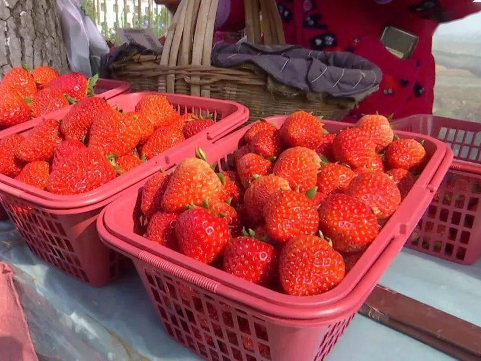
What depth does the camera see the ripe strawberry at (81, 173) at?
53.3 centimeters
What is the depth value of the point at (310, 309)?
38.1 centimeters
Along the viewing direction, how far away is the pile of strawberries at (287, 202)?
45.3 centimeters
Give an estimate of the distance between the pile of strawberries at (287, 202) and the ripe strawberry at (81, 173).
18.2 centimeters
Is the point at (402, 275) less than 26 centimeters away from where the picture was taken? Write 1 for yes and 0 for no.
0
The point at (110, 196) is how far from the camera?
51.8 centimeters
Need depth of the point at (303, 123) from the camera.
57.9 centimeters
